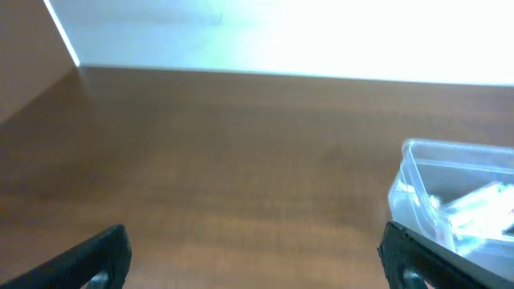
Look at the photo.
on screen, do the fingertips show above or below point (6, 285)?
In the picture, the fingertips are above point (6, 285).
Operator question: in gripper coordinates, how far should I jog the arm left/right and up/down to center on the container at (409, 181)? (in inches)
In the gripper frame, pointing the fingers straight at the container at (409, 181) calls for a shift of 7.1 in to the right and 3.9 in down.
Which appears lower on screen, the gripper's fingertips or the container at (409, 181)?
The gripper's fingertips are lower in the picture.
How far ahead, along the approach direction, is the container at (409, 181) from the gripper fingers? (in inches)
7.3 in more.
